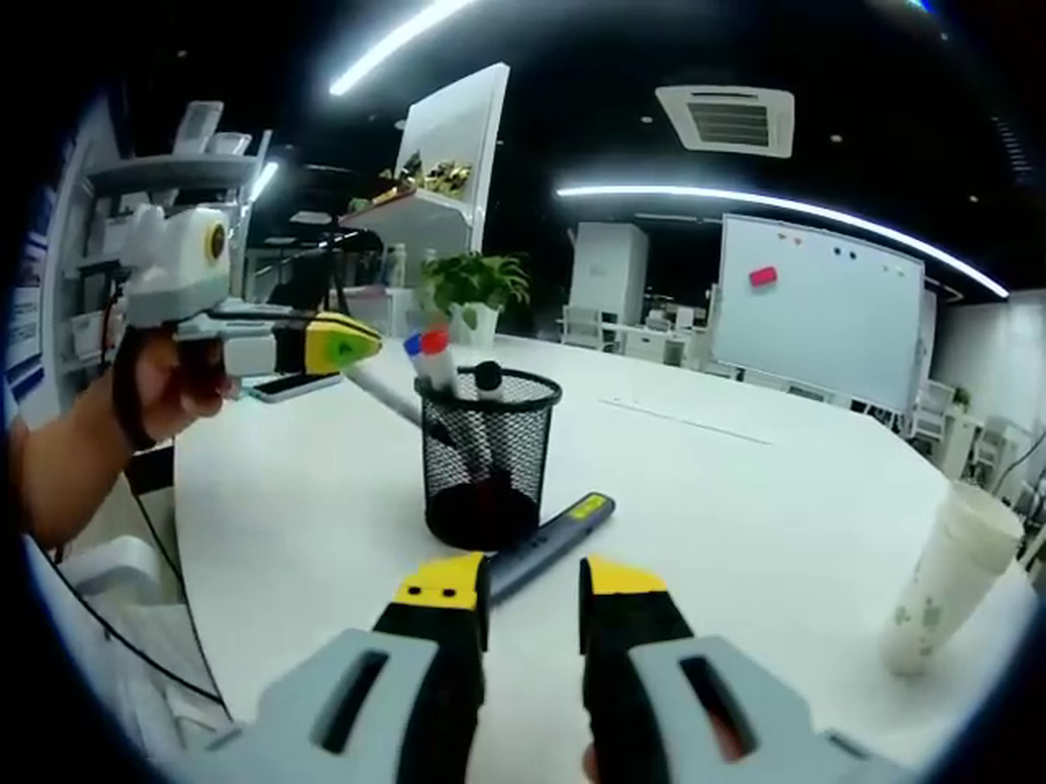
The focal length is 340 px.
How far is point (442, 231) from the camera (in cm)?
132.1
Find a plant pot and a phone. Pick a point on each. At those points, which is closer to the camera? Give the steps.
Plant pot: pixel (481, 338), depth ≈ 106.3 cm
Phone: pixel (278, 391), depth ≈ 39.4 cm
Compare the depths: 39.4 < 106.3
Closer to the camera: phone
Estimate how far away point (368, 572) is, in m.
0.157
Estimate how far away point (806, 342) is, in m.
0.960
